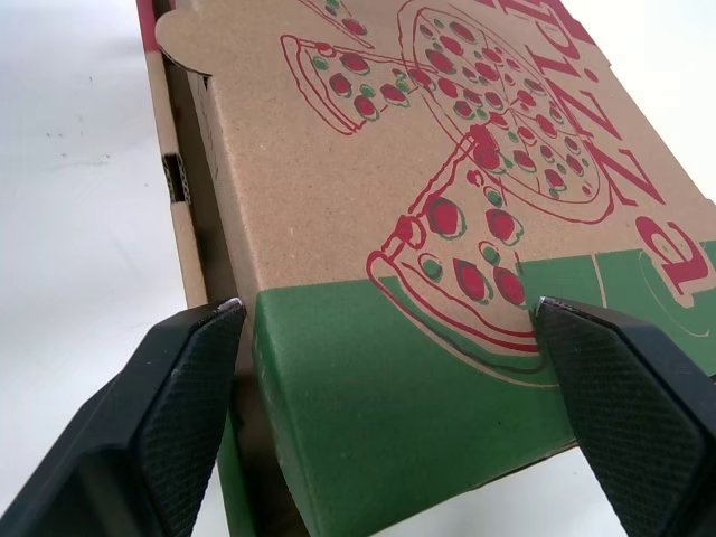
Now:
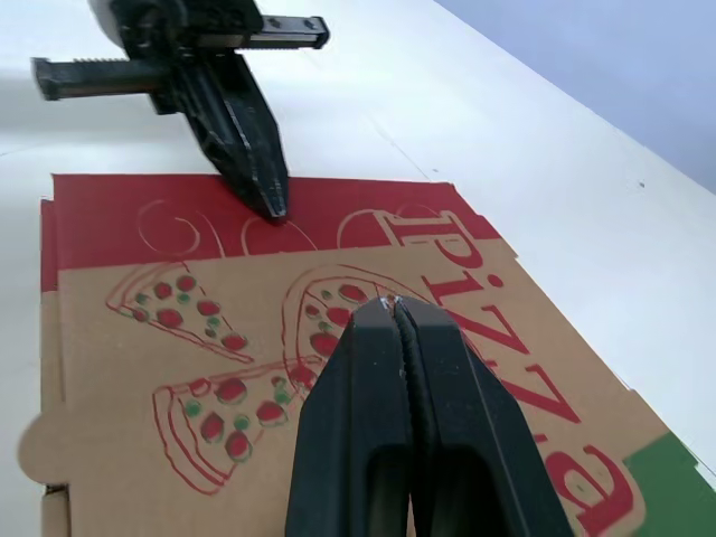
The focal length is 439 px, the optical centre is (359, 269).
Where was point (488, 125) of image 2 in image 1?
out of view
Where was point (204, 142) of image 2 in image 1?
out of view
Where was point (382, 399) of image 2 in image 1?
on the gripper
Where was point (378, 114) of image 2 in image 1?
out of view
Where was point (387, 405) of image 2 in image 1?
on the gripper
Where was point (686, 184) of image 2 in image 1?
out of view
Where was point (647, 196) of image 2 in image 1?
out of view
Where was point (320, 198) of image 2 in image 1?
out of view
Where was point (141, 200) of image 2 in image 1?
out of view
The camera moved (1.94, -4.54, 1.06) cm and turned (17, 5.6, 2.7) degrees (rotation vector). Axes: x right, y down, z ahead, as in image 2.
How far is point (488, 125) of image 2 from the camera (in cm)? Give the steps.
In image 1: out of view, so can't triangulate
Estimated depth ≈ 46.6 cm
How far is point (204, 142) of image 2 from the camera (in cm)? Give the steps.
In image 1: out of view, so can't triangulate
Estimated depth ≈ 18.4 cm
